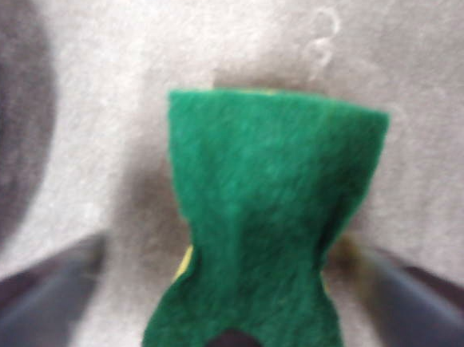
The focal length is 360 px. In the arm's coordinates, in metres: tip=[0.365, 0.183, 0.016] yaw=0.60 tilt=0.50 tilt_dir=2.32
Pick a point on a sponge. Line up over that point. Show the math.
Sponge: at (273, 167)
Spot straight below the gripper: (227, 238)
Offset right in the image ~ 0.015 m
Offset up in the image ~ 0.022 m
Image right, in the arm's axes = (cos(yaw), sin(yaw)) = (cos(0.60), sin(0.60)) = (0.825, 0.565)
Image up, in the arm's axes = (-sin(yaw), cos(yaw)) = (-0.565, 0.825)
Move = offset right * image right + offset up * image up = 0.015 * (0.825, 0.565) + 0.022 * (-0.565, 0.825) = (0.000, 0.027) m
New position = tip + move = (0.365, 0.183) + (0.000, 0.027) = (0.365, 0.210) m
Distance to move = sqrt(0.000**2 + 0.027**2) = 0.027 m
Lined up already (within 0.02 m)? 0.027 >= 0.02, so no
